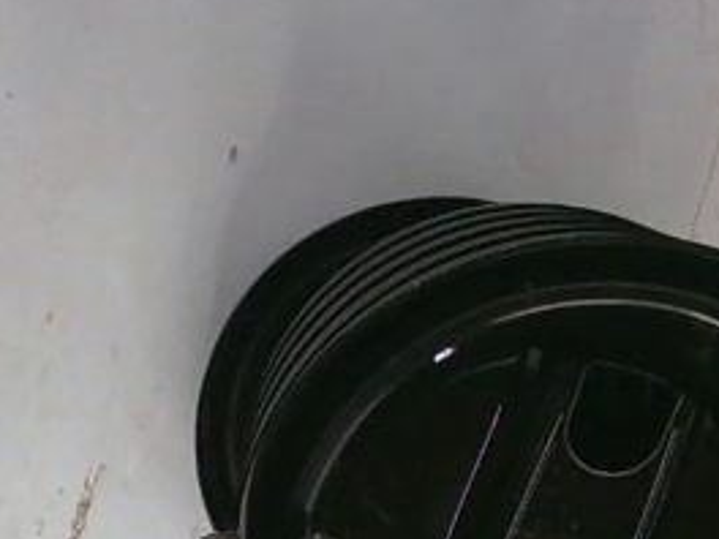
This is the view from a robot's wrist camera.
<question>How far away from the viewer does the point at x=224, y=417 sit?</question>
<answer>0.220 m.</answer>
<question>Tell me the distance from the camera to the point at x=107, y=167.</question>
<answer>0.227 m.</answer>
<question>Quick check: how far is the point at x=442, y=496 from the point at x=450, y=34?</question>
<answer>0.105 m.</answer>
